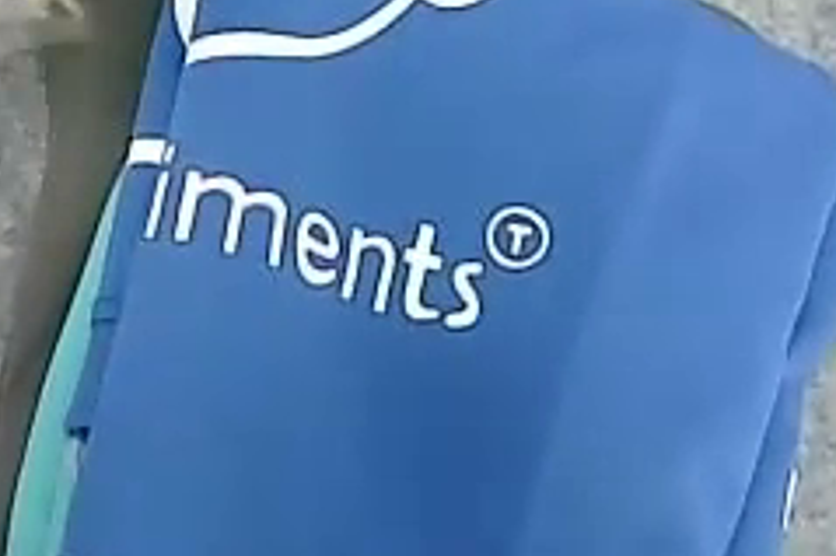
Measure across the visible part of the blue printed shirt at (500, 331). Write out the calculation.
True size ≈ 13.9 cm
Opposite edges: (107, 217), (803, 420)
Apparent size = √((803 − 107)² + (420 − 217)²) = 725 px
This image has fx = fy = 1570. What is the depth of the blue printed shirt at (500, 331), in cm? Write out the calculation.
Distance = focal length × true size / apparent size = 1570 × 13.9 / 725 = 30.1 cm
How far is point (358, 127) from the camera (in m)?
0.287
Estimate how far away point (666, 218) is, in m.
0.301
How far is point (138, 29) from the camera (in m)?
0.318
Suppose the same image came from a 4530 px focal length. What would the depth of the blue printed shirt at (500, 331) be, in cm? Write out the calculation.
Distance = focal length × true size / apparent size = 4530 × 13.9 / 725 = 86.9 cm
